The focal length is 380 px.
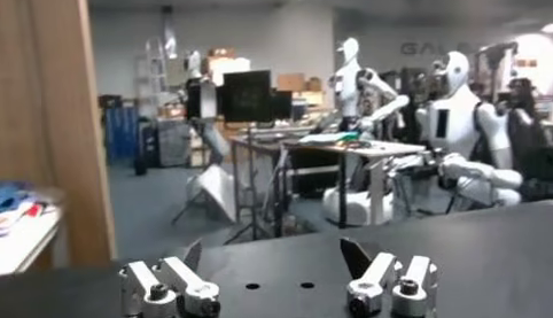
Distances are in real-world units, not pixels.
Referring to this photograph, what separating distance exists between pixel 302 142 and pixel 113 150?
5.770m

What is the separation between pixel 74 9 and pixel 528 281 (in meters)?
1.060

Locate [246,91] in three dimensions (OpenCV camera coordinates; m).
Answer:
(-0.190, -0.415, 2.315)

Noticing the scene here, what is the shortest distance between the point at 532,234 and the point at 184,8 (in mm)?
7470

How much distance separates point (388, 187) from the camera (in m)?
2.271

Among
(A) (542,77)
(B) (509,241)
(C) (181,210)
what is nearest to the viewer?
(B) (509,241)

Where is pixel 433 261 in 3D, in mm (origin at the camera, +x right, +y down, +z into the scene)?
(246, 161, 606)

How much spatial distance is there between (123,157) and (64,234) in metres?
6.322

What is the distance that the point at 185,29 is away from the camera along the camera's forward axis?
283.89 inches

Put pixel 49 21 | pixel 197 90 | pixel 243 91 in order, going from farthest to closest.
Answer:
1. pixel 197 90
2. pixel 243 91
3. pixel 49 21

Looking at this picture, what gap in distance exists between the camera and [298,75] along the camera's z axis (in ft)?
23.568

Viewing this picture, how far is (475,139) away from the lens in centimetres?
197.9

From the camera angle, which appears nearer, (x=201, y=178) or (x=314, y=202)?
(x=201, y=178)

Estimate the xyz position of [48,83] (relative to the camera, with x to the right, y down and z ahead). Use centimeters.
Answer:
(-74.9, -24.9, 119.5)

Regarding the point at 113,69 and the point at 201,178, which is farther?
the point at 113,69

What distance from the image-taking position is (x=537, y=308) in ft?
1.548

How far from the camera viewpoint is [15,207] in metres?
0.841

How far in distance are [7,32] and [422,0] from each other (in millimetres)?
7497

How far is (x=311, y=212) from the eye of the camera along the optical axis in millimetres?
3501

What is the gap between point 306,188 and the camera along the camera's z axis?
13.961 feet

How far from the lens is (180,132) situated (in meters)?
6.006

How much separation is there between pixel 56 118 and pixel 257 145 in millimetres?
1488

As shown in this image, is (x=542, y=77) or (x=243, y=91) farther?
(x=542, y=77)
